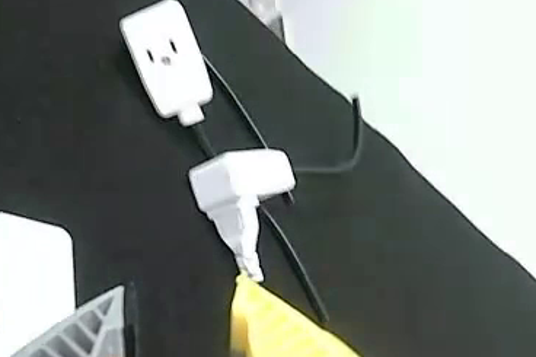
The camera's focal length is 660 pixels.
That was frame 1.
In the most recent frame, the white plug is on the left.
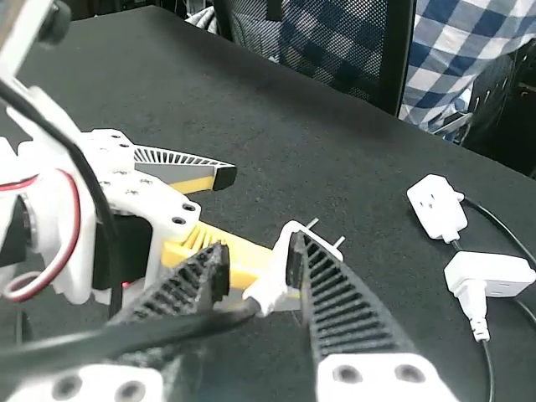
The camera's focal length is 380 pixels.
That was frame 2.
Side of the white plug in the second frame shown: right.
